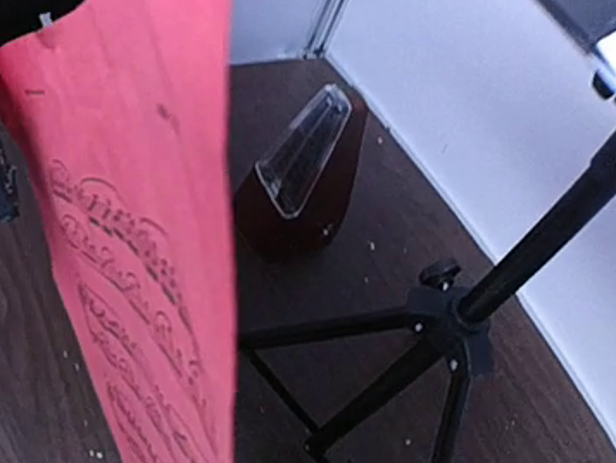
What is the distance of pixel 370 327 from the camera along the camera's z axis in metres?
0.37

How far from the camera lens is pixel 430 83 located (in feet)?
2.81

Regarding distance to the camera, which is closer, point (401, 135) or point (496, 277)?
point (496, 277)

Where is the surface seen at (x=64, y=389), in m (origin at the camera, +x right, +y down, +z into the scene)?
(-0.215, 0.142, 0.478)

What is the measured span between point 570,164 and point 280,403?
18.57 inches

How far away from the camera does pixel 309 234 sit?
0.66 metres

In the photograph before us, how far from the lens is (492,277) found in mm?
320

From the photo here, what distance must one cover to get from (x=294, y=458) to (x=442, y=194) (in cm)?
47.5

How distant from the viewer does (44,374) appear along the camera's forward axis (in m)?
0.48

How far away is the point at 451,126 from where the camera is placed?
0.85 metres

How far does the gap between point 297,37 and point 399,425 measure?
0.68m

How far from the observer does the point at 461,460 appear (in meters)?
0.59

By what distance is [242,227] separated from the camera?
26.10 inches

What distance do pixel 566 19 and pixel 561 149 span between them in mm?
569

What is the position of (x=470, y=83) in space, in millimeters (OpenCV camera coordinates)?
(234, -209, 801)

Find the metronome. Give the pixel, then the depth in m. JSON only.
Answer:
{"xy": [301, 168], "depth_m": 0.608}

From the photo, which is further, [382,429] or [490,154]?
[490,154]

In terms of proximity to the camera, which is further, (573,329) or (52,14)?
(573,329)
